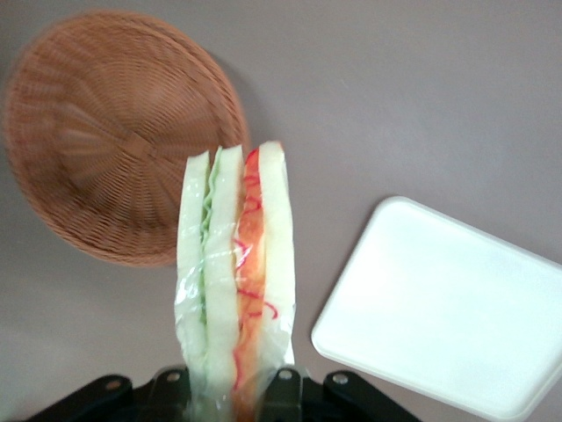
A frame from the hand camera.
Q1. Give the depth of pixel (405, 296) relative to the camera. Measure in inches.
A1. Roughly 19.5 in

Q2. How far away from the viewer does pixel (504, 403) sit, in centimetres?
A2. Roughly 54.1 cm

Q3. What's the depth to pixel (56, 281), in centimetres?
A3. Roughly 50.4 cm

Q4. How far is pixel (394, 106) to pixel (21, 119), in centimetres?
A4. Roughly 45.2 cm

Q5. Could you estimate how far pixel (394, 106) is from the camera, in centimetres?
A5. Roughly 42.9 cm

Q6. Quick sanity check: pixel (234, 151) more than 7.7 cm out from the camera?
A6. Yes

